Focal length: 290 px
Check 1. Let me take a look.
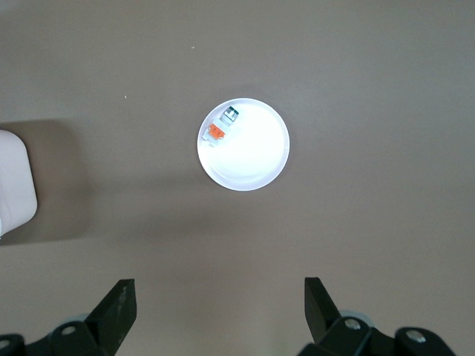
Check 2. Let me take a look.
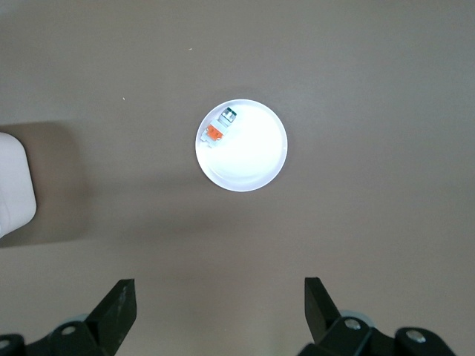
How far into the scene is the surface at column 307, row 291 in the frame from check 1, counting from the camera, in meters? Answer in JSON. {"estimate_m": 0.145}
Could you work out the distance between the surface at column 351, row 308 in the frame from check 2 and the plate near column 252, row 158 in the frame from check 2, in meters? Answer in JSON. {"estimate_m": 0.407}
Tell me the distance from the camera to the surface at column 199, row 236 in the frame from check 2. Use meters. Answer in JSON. {"estimate_m": 0.620}
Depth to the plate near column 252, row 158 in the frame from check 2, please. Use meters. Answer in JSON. {"estimate_m": 0.595}
